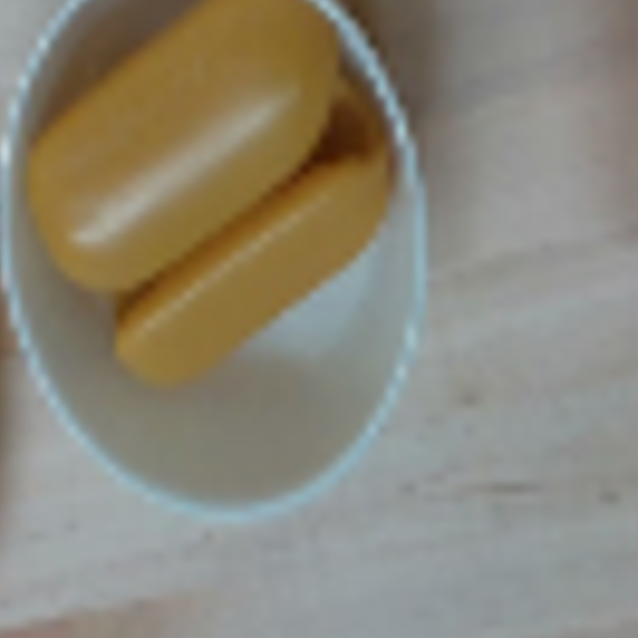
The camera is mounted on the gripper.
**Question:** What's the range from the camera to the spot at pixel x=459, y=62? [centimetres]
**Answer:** 32.8 cm

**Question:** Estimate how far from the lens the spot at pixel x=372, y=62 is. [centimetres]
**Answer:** 28.0 cm

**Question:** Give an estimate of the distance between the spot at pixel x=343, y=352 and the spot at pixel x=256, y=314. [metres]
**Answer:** 0.027 m

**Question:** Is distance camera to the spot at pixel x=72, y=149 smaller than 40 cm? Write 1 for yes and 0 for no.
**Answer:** 1

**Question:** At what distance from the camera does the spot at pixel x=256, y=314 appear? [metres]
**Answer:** 0.315 m

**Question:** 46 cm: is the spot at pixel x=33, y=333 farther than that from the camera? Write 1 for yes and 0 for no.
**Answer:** 0

